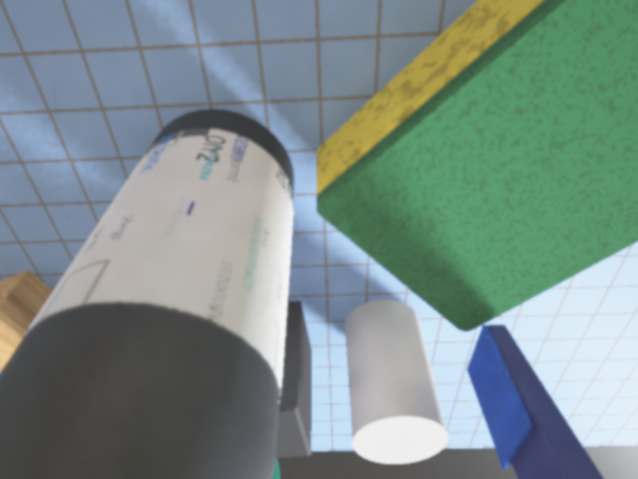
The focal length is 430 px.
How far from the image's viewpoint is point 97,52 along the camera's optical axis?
123 millimetres

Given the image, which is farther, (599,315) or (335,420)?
(335,420)

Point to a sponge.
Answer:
(512, 146)

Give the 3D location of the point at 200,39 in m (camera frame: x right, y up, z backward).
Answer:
(-0.033, 0.056, -0.121)

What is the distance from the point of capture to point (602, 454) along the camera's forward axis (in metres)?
0.275

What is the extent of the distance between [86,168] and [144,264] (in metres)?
0.089

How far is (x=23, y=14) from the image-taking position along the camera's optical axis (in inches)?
4.60

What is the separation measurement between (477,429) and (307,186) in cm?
19.1

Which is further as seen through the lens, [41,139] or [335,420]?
[335,420]

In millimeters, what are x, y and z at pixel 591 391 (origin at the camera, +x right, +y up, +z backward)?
(144, -80, -229)

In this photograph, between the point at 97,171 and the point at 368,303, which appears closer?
the point at 97,171

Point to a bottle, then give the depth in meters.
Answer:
(154,343), 0.064 meters

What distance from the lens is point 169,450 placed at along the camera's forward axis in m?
0.057

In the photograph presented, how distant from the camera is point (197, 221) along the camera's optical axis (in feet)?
0.289

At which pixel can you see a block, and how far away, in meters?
(0, 317), 0.156 meters

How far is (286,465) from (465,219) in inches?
9.25

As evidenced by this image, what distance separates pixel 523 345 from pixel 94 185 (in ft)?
0.644

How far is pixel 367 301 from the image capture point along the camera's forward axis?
18.6cm

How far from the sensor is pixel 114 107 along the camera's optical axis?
13.3cm

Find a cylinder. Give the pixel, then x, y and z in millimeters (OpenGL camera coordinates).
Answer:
(392, 385), at (26, -52, -153)

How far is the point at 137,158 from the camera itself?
0.471 feet
